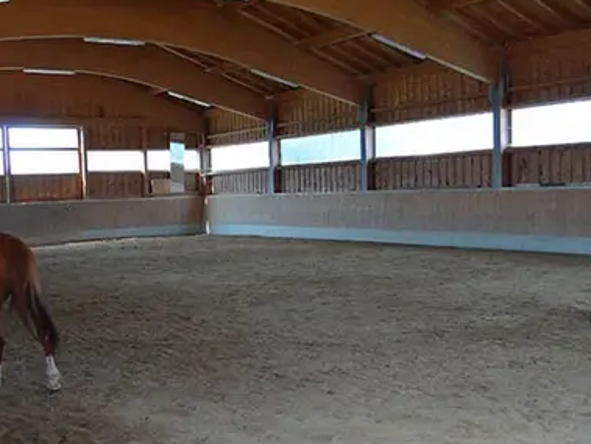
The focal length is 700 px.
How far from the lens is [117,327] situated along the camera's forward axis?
723 cm

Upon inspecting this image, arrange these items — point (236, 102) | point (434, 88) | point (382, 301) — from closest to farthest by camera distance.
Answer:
point (382, 301) < point (434, 88) < point (236, 102)

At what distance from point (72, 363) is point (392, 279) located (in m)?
5.83

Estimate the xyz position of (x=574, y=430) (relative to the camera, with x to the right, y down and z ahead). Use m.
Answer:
(1.54, 1.15, 3.90)

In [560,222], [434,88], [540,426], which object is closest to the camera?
[540,426]

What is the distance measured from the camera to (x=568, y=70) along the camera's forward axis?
14509 mm

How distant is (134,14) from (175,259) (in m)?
5.04

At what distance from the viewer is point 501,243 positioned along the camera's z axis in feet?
48.8

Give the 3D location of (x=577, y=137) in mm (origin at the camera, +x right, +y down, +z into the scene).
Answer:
(5708, -1703, 14418)

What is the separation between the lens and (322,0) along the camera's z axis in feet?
40.0

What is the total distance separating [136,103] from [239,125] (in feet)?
11.4

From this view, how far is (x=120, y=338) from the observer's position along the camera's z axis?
263 inches

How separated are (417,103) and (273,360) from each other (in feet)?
42.5

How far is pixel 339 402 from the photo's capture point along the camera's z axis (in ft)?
14.8

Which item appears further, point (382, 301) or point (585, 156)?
point (585, 156)

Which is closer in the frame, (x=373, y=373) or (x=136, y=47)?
(x=373, y=373)

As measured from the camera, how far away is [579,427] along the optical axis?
3.96 metres

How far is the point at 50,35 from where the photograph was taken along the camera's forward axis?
43.1 ft

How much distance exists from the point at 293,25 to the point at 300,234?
6122mm

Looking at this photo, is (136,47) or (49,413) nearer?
(49,413)

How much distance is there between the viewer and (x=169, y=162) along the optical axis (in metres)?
24.3

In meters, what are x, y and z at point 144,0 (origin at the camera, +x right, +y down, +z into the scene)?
(-3.10, -4.53, 14.26)

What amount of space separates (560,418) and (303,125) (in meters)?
17.4
